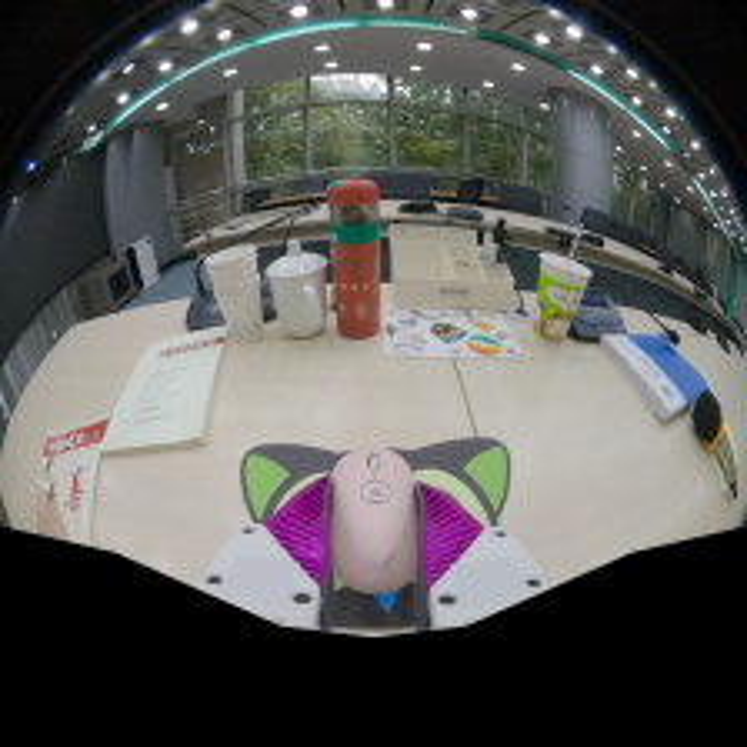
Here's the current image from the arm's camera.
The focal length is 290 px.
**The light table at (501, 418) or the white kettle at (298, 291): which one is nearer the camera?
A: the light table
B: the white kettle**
A

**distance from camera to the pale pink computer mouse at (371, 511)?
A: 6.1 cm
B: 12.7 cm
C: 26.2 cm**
B

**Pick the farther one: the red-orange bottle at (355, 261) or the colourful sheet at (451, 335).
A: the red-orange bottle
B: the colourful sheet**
B

